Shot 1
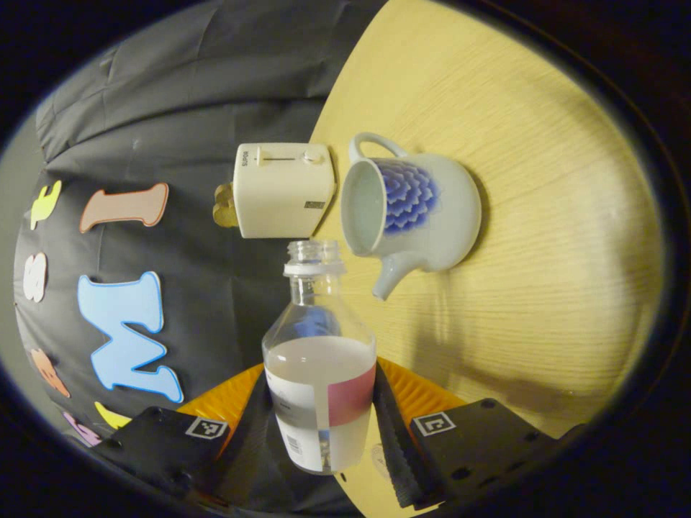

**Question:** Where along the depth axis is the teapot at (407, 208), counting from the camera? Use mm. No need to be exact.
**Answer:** 108 mm

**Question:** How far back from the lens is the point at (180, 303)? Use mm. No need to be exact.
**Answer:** 414 mm

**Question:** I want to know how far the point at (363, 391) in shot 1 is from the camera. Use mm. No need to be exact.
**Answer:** 100 mm

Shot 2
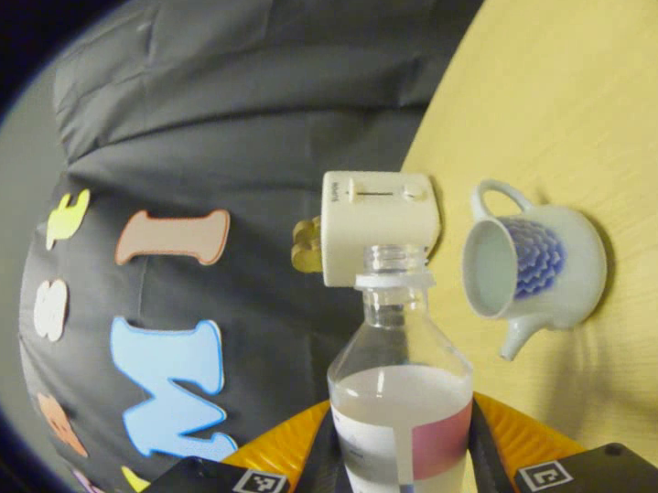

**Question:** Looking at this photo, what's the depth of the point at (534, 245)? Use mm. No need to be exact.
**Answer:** 115 mm

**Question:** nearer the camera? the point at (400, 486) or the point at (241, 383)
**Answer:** the point at (400, 486)

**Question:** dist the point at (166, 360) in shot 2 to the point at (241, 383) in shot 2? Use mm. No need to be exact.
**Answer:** 175 mm

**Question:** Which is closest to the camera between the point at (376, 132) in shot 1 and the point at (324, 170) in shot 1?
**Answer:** the point at (376, 132) in shot 1

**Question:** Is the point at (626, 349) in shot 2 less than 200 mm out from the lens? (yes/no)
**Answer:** yes

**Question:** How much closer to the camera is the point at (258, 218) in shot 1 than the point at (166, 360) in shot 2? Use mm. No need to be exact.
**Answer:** 130 mm

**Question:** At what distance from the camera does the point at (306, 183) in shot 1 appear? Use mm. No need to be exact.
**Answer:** 319 mm

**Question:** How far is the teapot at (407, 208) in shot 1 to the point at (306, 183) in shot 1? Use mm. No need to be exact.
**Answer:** 248 mm

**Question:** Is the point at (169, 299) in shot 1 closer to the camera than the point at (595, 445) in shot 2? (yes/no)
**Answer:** no

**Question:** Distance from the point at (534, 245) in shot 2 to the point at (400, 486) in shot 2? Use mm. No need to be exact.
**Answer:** 142 mm

